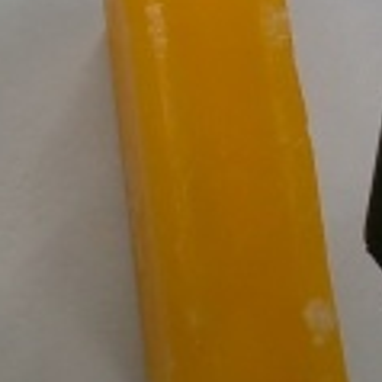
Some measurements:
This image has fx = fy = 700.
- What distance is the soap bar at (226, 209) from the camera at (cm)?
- About 11.9 centimetres
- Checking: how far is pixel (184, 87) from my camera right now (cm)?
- About 12.0 centimetres
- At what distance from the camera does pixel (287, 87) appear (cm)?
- About 12.2 centimetres
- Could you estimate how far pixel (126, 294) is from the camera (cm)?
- About 18.0 centimetres
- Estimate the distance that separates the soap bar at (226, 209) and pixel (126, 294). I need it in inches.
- About 2.7 inches
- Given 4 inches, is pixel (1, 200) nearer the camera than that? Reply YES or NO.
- NO
